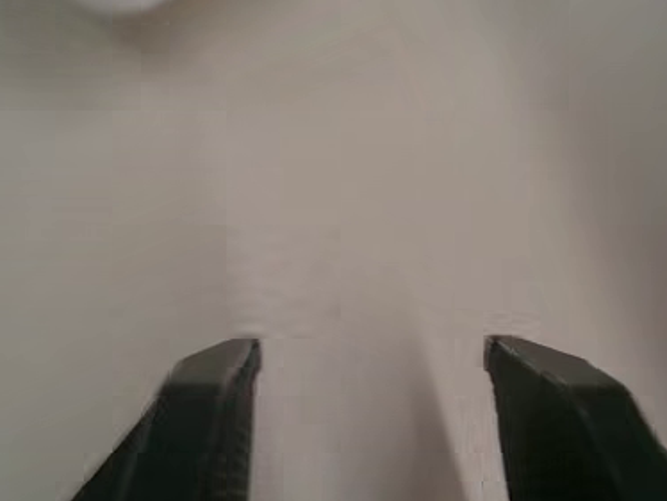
The spot at pixel (607, 448) — depth? Answer: 6.4 cm
Determine whether the spot at pixel (311, 280) is positioned at a distance of less than 27 cm from the camera. (Y/N) Answer: Y
The spot at pixel (200, 189) to the spot at pixel (619, 387), how far? Answer: 9.4 cm
